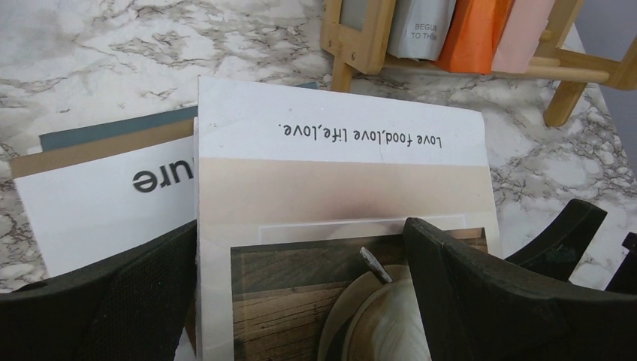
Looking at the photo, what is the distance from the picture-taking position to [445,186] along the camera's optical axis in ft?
0.551

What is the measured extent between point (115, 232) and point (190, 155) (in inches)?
1.96

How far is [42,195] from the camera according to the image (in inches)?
5.66

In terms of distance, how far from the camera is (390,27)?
0.256 meters

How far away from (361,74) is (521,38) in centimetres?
18.0

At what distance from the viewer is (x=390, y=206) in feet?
0.499

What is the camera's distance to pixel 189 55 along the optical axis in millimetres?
345

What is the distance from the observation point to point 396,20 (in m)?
0.249

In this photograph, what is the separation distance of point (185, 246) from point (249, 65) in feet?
0.945

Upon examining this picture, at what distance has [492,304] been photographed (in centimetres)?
7.5

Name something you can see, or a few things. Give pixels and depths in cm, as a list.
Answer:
- top book [338, 173]: 14.5 cm

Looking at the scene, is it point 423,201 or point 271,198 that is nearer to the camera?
point 271,198

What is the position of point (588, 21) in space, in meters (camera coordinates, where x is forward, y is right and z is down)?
(0.574, 0.476, -0.290)

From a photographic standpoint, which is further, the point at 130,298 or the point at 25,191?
the point at 25,191

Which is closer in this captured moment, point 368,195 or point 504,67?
point 368,195

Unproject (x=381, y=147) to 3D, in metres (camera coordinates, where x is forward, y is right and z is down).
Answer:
(0.157, 0.029, -0.018)

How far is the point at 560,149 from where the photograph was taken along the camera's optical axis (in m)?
0.477

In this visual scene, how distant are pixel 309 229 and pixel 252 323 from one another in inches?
1.63
